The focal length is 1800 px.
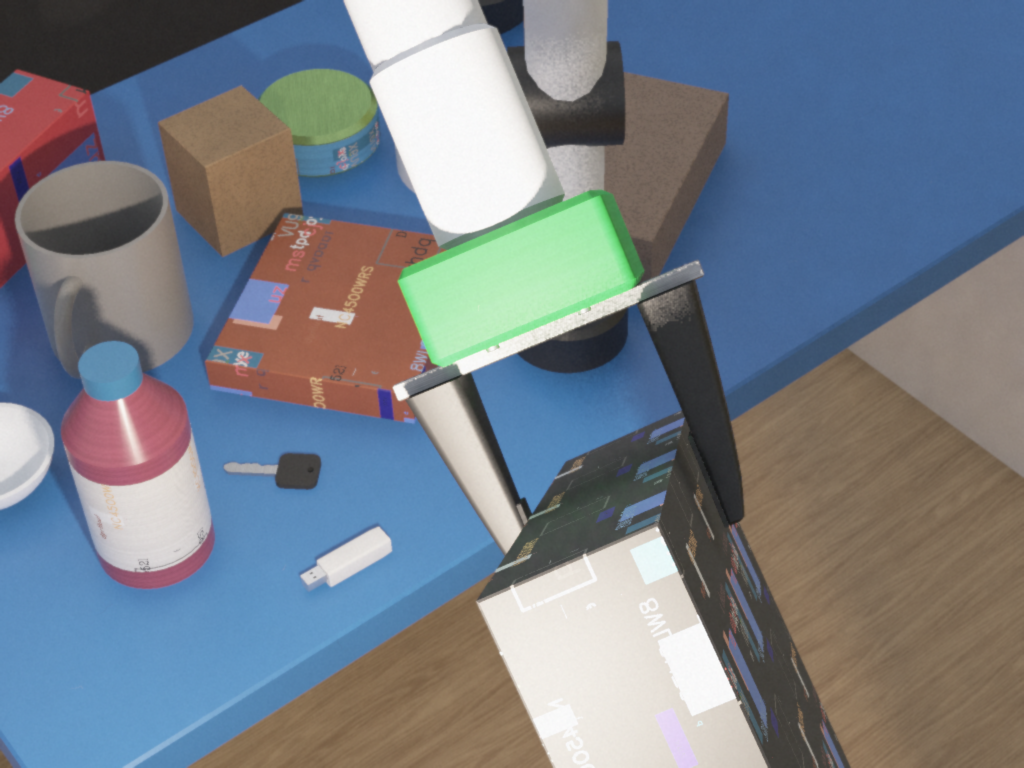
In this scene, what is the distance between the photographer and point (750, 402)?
3.597ft

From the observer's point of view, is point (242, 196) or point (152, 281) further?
point (242, 196)

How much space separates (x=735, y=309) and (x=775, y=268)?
0.155ft

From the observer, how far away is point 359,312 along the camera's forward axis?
1095mm

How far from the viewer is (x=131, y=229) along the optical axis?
3.691ft

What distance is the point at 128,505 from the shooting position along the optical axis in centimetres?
93.2

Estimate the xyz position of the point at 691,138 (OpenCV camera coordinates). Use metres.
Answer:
(0.117, -0.160, 1.176)

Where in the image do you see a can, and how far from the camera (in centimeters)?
(326, 119), 121.7 centimeters

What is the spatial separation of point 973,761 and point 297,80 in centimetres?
100.4

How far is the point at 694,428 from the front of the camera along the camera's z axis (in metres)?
0.624

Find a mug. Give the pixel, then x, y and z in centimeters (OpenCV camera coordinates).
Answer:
(111, 282), at (-23.2, -5.9, 104.5)

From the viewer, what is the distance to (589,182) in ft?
3.293

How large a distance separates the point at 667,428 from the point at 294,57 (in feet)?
2.285

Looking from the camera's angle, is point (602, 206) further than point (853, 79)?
No

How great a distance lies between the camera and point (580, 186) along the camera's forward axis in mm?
1002

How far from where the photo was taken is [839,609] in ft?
6.331

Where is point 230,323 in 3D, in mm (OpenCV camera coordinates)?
(-171, -37, 1092)

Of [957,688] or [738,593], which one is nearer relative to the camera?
[738,593]

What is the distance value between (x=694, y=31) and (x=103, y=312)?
51.6 centimetres
